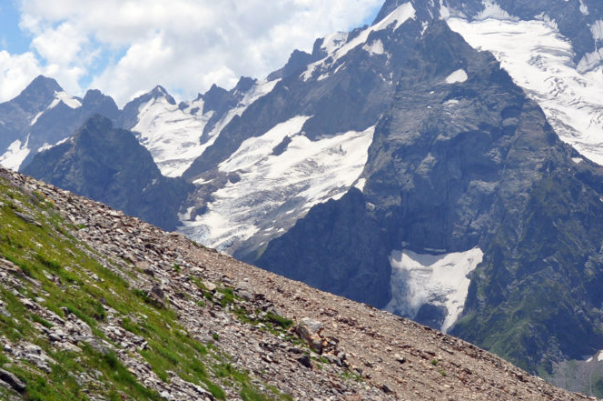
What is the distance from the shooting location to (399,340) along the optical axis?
163 feet

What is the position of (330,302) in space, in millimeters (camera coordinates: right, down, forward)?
(2311, 8531, 53495)

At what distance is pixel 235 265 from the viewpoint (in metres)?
54.1

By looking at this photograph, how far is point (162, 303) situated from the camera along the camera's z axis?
33277 mm

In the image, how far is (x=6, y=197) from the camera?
116 ft

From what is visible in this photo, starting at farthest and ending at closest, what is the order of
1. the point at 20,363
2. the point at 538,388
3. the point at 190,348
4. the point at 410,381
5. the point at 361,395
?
the point at 538,388 → the point at 410,381 → the point at 361,395 → the point at 190,348 → the point at 20,363

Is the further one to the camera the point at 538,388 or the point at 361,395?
the point at 538,388

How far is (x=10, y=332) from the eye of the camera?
1918 cm

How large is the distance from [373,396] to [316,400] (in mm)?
5574

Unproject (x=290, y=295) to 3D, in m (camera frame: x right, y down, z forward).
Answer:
(-0.94, 7.54, 50.27)

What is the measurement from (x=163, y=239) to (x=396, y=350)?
19174 millimetres

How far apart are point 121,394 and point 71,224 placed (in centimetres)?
2178

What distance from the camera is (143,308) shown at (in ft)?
99.2

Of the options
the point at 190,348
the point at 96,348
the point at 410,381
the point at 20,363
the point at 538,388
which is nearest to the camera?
the point at 20,363

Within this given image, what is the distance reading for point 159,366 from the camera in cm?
2367

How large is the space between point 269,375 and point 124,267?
1093cm

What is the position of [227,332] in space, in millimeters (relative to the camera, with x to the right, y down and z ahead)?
(-4125, 7335, 35081)

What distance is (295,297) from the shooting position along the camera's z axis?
50.2 m

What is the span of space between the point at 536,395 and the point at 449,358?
732 cm

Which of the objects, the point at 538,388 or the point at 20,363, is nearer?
the point at 20,363

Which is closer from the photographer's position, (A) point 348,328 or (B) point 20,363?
(B) point 20,363

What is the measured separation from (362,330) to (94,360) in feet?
98.2

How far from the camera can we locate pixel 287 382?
3158 cm
